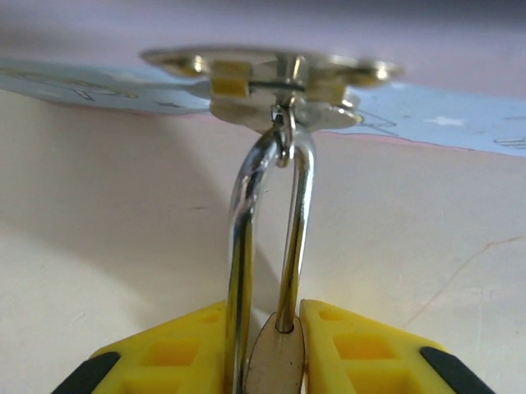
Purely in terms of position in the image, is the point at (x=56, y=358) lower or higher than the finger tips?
The point at (x=56, y=358) is lower in the image.
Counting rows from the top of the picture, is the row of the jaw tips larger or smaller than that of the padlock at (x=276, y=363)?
The row number is smaller for the jaw tips.
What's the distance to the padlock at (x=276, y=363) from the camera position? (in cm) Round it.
The camera sees the padlock at (x=276, y=363) at a depth of 8 cm.
